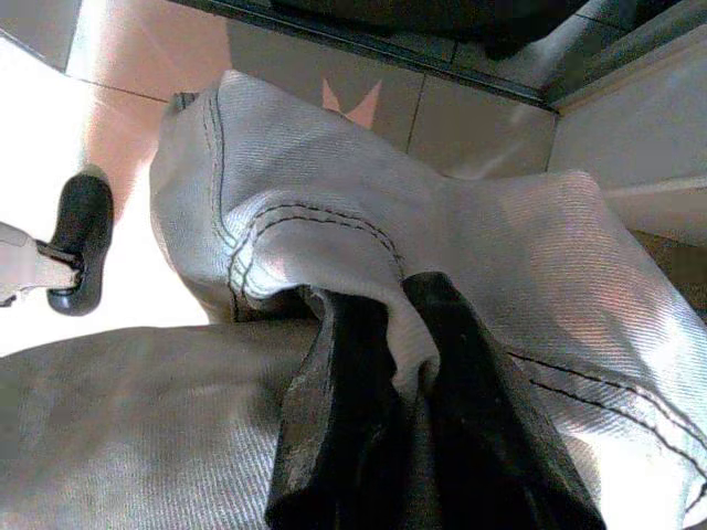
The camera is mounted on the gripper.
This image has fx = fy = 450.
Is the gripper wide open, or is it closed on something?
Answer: The gripper is closed on a fold of fabric.
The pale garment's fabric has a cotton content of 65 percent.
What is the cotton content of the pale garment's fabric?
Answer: The cotton content of the fabric is 65 percent.
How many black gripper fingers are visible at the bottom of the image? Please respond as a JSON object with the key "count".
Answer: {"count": 2}
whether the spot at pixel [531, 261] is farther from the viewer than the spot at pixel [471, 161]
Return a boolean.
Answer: false
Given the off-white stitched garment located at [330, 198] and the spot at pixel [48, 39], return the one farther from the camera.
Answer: spot at pixel [48, 39]
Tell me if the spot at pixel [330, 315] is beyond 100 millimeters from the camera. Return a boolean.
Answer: false
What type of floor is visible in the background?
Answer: The floor is covered with large tiles.
